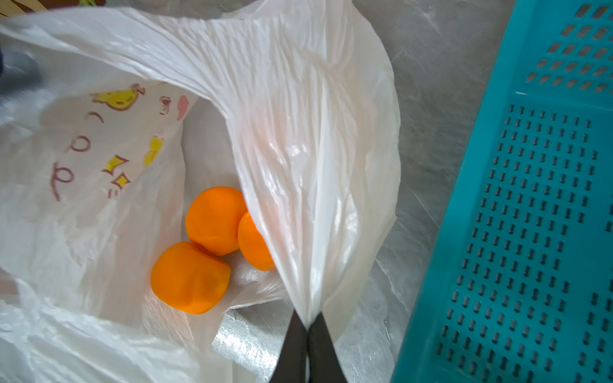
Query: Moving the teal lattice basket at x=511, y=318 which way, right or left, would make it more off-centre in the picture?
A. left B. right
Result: B. right
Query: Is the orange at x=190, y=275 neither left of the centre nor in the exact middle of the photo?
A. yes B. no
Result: B. no
